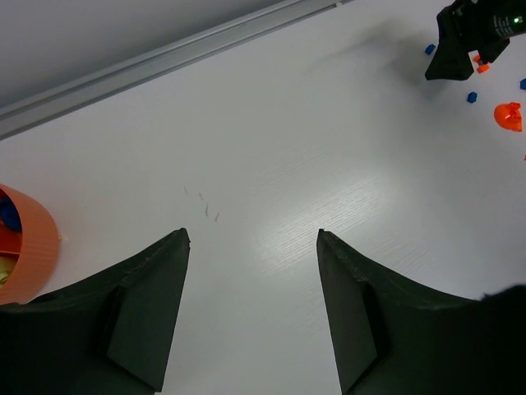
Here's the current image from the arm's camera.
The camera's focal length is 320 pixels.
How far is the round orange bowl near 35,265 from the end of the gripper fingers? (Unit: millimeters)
317 millimeters
